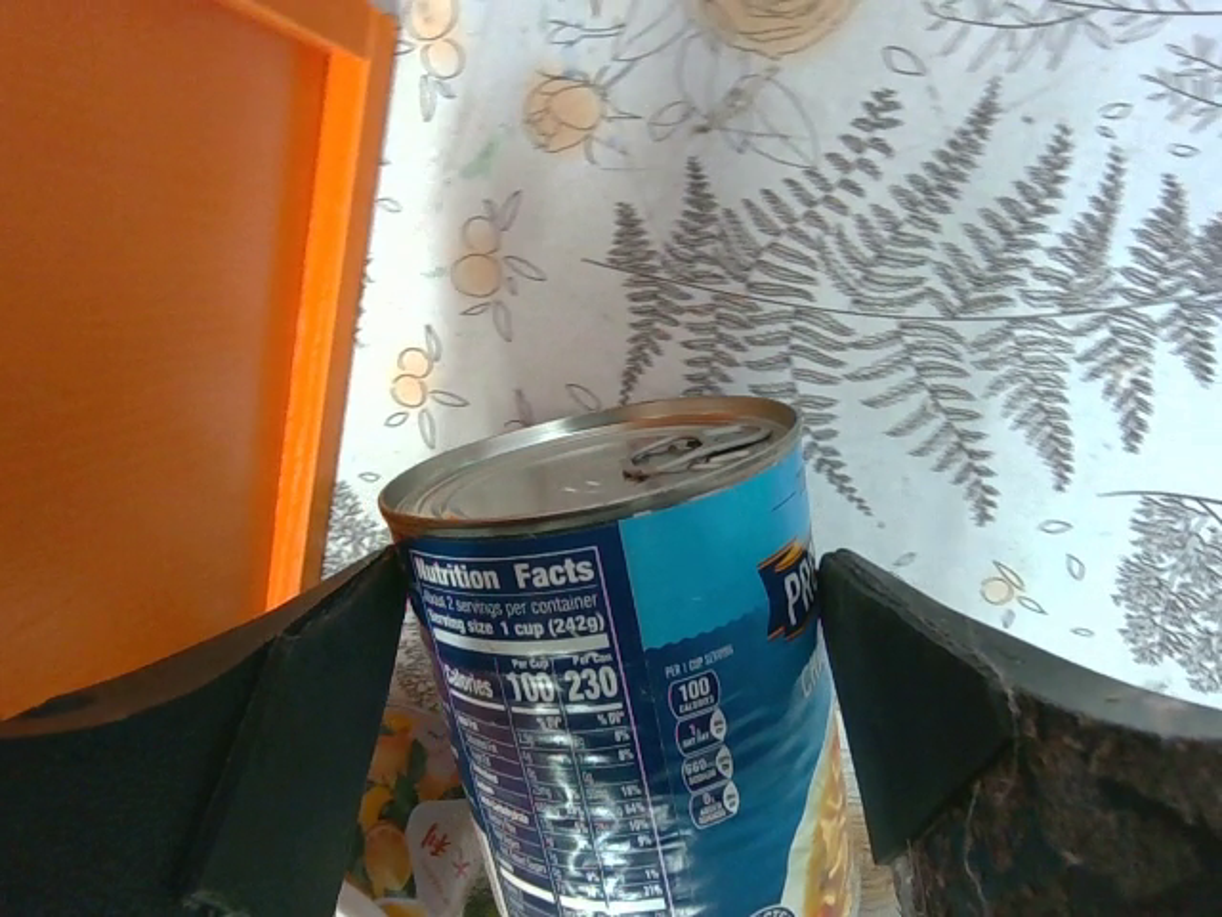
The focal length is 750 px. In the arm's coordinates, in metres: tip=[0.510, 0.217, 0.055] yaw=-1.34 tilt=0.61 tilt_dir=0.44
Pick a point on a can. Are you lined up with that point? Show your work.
Can: pixel (608, 562)
Spot straight below the gripper: (614, 560)
Error right in the picture ≈ 0.005 m
Error up in the picture ≈ 0.015 m
Picture right, in the arm's axes = (cos(yaw), sin(yaw)) = (cos(-1.34), sin(-1.34)) = (0.229, -0.973)
Picture up, in the arm's axes = (-sin(yaw), cos(yaw)) = (0.973, 0.229)
Move = error right × picture right + error up × picture up = 0.005 × (0.229, -0.973) + 0.015 × (0.973, 0.229) = (0.016, -0.001) m
Goal = tip + move = (0.510, 0.217) + (0.016, -0.001) = (0.526, 0.216) m
Length of the move = √(0.016² + (-0.001)²) = 0.016 m
Lined up (within 0.02 m)? 0.016 < 0.02, so yes
